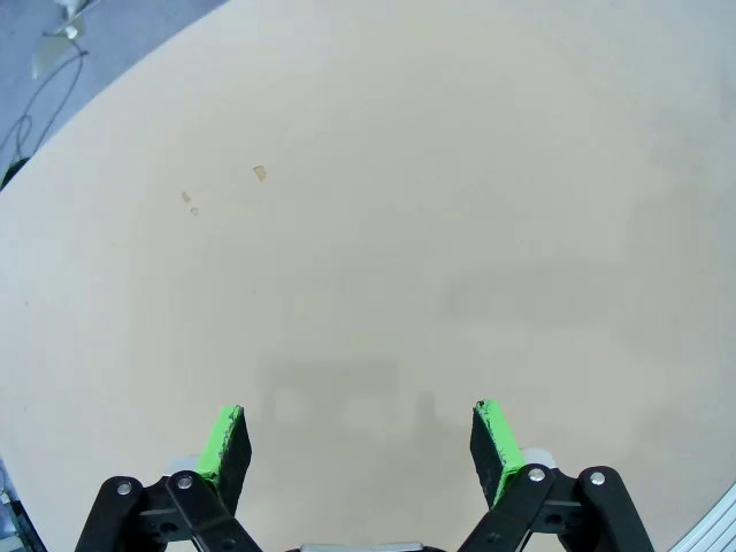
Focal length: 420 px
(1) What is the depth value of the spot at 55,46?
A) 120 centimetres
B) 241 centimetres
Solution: A
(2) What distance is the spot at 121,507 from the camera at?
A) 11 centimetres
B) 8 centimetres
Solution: B
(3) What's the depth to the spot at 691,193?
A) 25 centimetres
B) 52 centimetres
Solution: A
